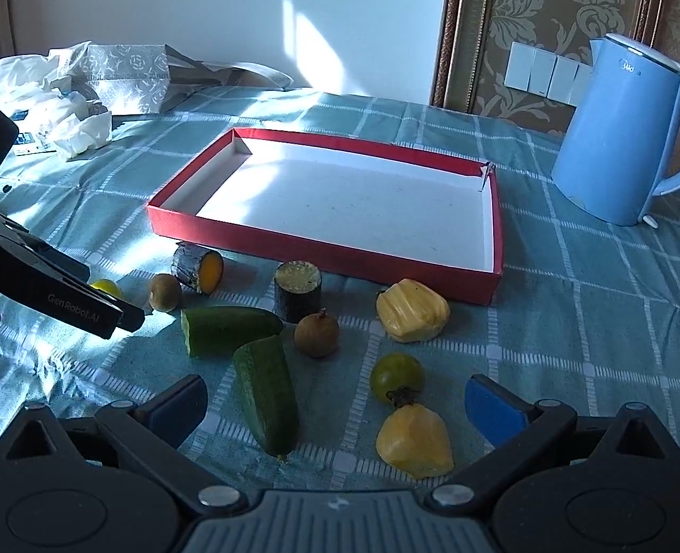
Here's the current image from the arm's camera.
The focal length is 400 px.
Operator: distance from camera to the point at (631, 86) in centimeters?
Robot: 33.0 centimeters.
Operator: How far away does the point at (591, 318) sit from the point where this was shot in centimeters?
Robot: 30.9 centimeters.
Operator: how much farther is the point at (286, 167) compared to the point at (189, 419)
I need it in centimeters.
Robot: 34.1 centimeters.
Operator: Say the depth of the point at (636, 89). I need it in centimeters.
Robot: 32.7 centimeters.
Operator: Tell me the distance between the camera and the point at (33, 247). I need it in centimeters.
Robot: 23.8 centimeters.
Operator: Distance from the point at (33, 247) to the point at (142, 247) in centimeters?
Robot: 11.5 centimeters.
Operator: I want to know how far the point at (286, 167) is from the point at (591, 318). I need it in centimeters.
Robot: 36.0 centimeters.
